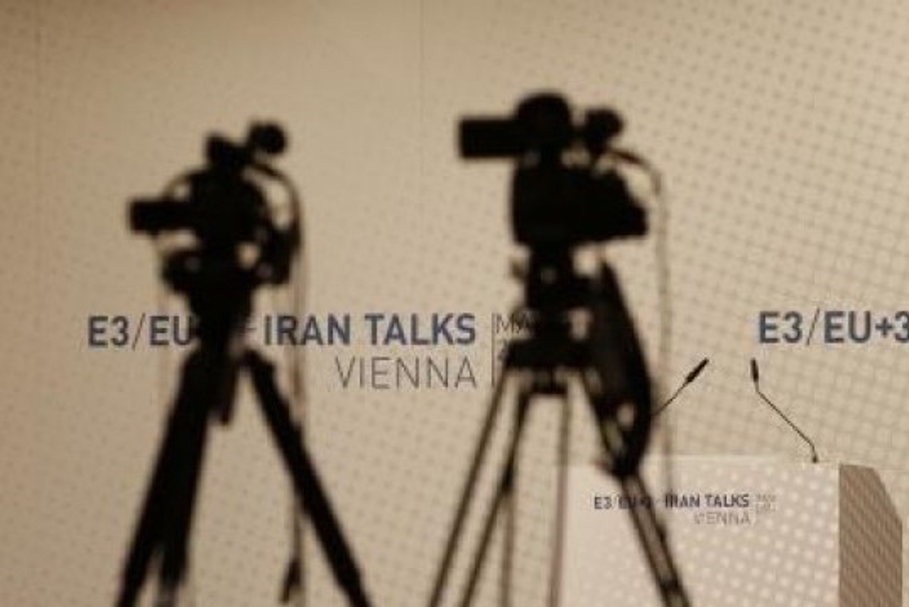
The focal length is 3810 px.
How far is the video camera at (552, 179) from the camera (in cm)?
602.3
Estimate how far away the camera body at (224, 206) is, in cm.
605.9
